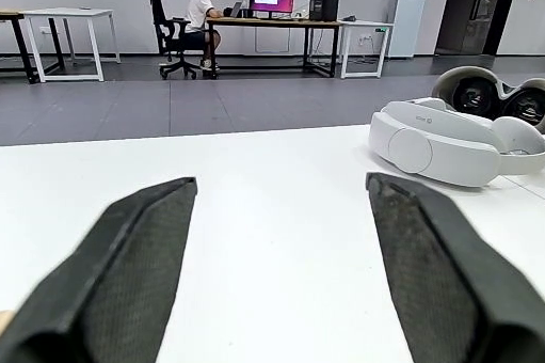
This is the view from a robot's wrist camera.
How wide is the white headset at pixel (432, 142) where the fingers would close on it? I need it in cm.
8 centimetres
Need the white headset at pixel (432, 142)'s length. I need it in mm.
197 millimetres
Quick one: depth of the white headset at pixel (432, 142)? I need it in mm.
341 millimetres
